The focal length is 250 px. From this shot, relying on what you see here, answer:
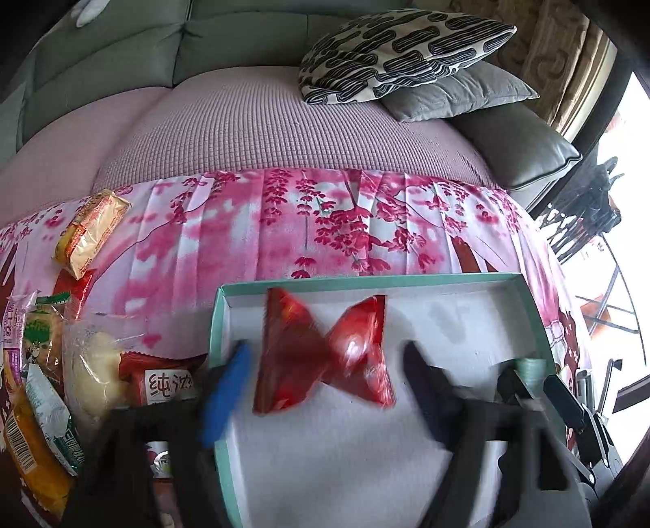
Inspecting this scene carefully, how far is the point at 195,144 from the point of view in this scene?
26.6cm

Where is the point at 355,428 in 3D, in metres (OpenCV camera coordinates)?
(0.021, 0.099, 0.144)

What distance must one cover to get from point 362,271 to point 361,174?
14.2cm

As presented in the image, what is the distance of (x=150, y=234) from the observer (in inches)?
7.41

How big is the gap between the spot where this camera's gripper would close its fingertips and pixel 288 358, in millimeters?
26

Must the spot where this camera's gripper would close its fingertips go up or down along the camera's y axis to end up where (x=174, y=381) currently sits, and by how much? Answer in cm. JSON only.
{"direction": "down", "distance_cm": 2.4}

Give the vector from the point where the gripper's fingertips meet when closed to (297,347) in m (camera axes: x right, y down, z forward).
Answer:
(-0.012, -0.004, -0.019)

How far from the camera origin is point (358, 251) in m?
0.22

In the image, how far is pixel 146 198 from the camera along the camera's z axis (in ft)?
0.69

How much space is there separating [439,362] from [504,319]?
107 millimetres

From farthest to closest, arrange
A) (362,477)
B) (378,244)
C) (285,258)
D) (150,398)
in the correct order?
(378,244) → (285,258) → (362,477) → (150,398)

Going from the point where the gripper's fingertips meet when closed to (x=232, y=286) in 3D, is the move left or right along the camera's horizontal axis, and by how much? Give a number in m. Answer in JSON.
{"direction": "left", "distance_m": 0.057}

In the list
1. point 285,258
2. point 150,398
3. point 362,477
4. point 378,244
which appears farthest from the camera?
point 378,244

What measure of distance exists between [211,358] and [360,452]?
0.11 meters

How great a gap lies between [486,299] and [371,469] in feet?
0.64

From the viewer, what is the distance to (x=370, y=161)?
305 millimetres

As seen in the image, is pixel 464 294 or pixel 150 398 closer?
pixel 150 398

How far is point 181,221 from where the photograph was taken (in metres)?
0.20

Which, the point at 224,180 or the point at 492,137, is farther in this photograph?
the point at 492,137

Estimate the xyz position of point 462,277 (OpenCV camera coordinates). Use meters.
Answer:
(0.120, -0.002, 0.194)

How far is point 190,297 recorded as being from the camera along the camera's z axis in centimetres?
16.8

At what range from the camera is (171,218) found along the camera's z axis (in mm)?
201

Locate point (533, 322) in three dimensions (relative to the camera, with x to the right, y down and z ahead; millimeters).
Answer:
(224, 46, 194)

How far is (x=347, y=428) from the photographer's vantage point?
0.469ft

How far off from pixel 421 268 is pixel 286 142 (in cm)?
23.0

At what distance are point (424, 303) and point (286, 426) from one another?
0.482 feet

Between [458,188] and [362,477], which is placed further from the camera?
[458,188]
